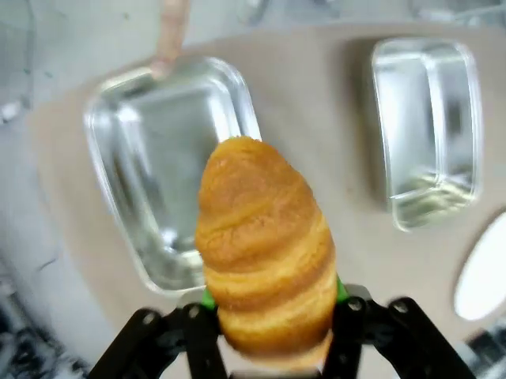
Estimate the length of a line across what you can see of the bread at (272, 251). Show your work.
Physical span: about 5.0 cm
Opposite edges: (204, 269), (330, 236)
Span in pixels = sqrt((330 - 204)^2 + (269 - 236)^2) = 130 px
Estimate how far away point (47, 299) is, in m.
1.25
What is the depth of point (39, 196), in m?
1.09
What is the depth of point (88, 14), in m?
0.92
